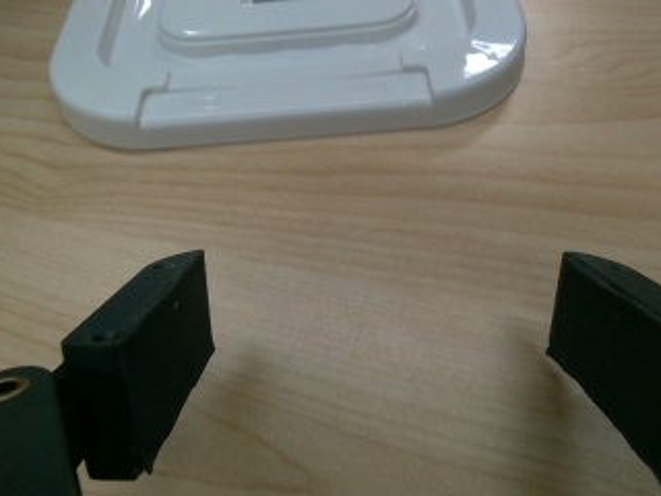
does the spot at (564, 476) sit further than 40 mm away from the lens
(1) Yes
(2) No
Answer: 1
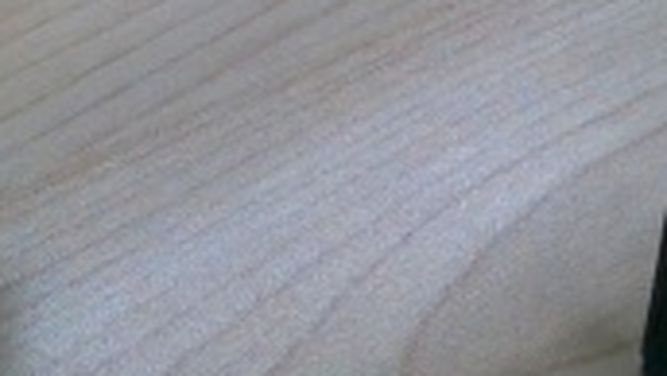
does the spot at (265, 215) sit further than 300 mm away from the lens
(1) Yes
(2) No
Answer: 2
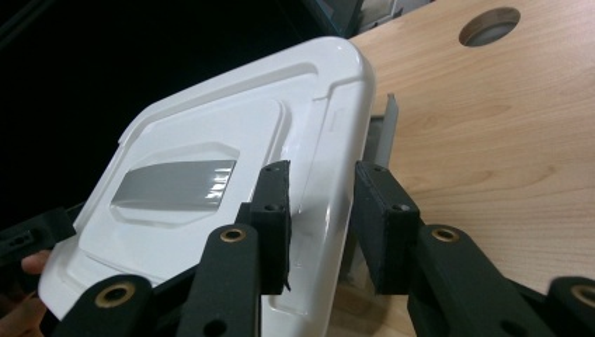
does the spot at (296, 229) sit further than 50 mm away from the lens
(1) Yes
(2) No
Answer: 1
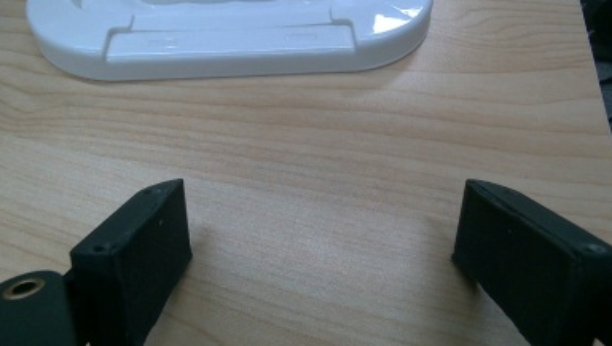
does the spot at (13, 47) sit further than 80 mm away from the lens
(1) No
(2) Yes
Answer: 2
